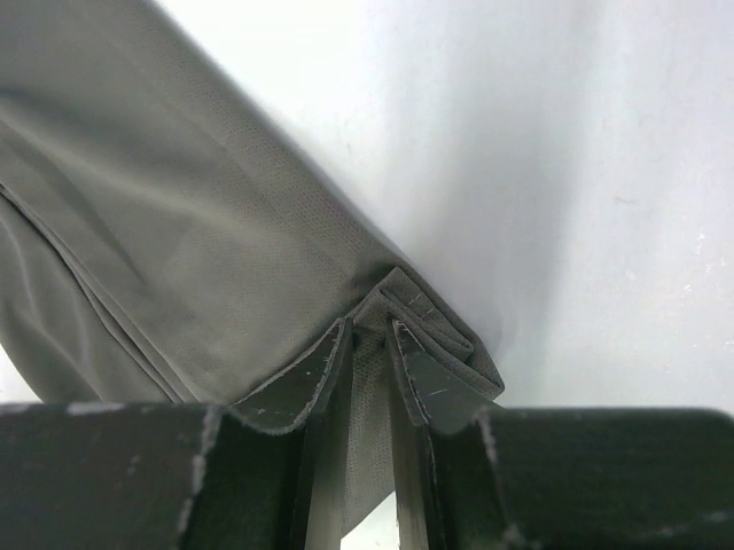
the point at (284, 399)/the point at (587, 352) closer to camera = point at (284, 399)
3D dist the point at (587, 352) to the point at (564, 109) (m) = 0.069
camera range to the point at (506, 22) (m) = 0.119
